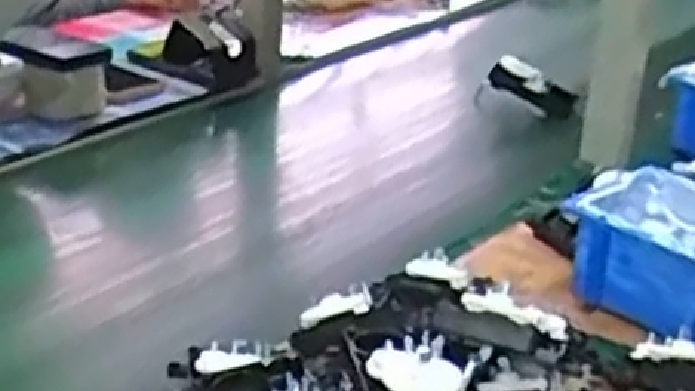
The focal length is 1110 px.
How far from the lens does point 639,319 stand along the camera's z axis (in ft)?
2.76

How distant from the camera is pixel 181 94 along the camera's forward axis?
1.32 metres

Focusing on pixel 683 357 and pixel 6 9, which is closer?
pixel 683 357

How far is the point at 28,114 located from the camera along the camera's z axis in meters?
1.21

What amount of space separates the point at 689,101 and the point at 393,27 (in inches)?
22.10

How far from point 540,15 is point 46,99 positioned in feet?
3.39

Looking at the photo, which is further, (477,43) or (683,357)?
(477,43)

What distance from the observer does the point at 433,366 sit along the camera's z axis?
59.8 cm

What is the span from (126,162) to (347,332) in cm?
63.6

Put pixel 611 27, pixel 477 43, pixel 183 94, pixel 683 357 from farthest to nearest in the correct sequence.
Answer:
1. pixel 477 43
2. pixel 183 94
3. pixel 611 27
4. pixel 683 357

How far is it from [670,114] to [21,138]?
70.9cm

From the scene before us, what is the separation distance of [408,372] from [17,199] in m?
0.69

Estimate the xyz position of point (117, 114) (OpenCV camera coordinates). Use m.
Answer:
(-0.257, -0.090, 1.232)

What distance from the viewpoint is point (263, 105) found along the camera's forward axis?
1371 millimetres

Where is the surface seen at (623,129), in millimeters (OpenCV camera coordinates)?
(276, -67, 1135)

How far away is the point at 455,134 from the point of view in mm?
1244

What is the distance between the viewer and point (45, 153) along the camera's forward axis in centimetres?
109.7

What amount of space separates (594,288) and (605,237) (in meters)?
0.05

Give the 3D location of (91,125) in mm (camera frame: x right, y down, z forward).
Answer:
(-283, -77, 1211)

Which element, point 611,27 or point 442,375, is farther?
point 611,27

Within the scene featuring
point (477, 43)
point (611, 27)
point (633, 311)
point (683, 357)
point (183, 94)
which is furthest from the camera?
point (477, 43)

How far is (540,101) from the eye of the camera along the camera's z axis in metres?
1.32

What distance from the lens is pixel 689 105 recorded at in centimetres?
119.4
